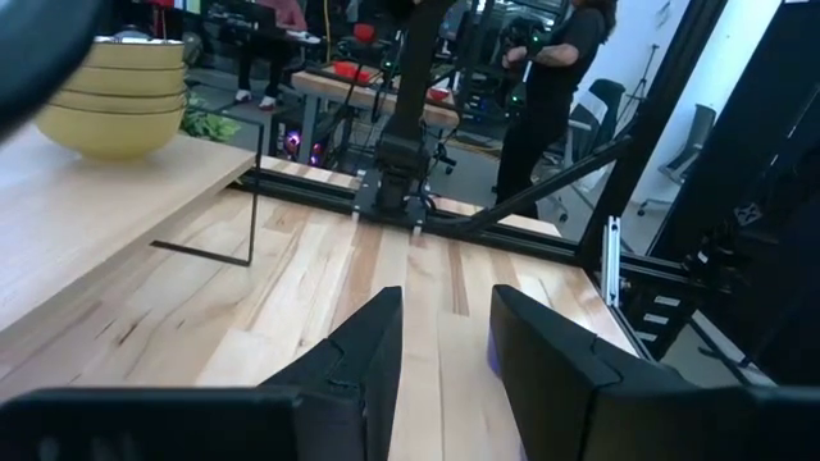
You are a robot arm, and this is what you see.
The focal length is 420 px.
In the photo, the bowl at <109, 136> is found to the left of the gripper.
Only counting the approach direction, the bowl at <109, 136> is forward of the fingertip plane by 22 cm.
